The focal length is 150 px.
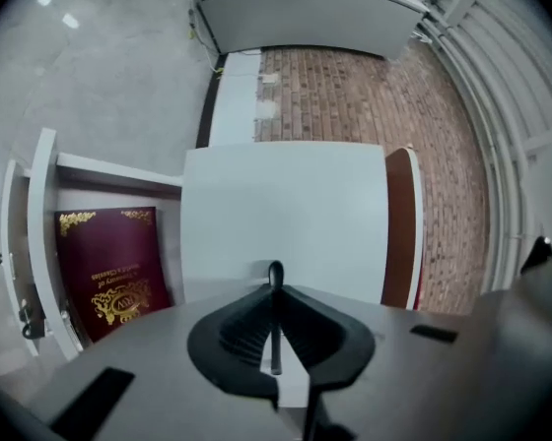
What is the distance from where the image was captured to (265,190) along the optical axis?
0.108 meters

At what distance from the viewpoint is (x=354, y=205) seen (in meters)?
0.103

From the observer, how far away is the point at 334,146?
11.8 cm

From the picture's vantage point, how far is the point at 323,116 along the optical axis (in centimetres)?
75.9

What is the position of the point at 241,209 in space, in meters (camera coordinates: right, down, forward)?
(-0.025, -0.008, 0.108)

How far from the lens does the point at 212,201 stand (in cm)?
11.0

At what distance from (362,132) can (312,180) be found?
3.106 feet

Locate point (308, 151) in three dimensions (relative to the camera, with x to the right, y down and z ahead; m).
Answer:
(0.025, -0.054, 0.107)

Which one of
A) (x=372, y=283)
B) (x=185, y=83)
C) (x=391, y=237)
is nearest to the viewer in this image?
(x=372, y=283)

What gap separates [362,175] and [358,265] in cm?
7.5

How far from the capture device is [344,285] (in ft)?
0.361

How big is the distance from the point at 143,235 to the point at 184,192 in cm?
16.3

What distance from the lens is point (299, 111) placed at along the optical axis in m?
0.771

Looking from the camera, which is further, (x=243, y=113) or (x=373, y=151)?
(x=243, y=113)

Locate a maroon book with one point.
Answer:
(111, 270)

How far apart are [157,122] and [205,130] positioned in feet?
1.108

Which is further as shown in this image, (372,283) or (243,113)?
(243,113)

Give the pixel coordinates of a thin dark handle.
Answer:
(276,275)

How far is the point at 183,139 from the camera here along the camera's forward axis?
650 millimetres
